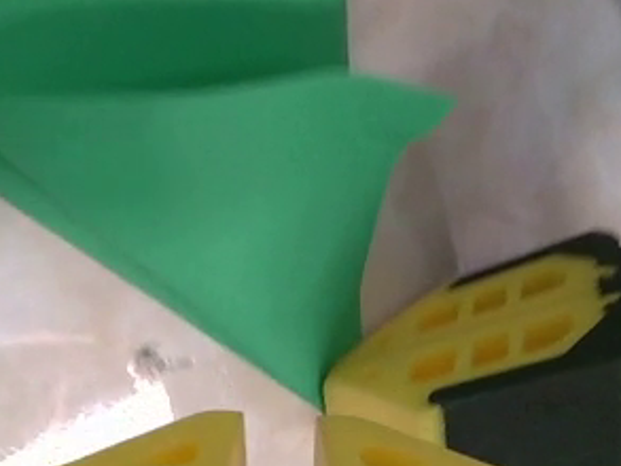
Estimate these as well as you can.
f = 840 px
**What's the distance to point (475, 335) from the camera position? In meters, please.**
0.169 m.

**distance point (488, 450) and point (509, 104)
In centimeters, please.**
9.9 cm.

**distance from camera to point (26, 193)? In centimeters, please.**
13.8 cm.

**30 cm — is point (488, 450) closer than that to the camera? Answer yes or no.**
Yes.

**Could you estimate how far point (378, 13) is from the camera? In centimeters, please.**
18.3 cm.

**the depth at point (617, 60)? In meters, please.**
0.247 m.

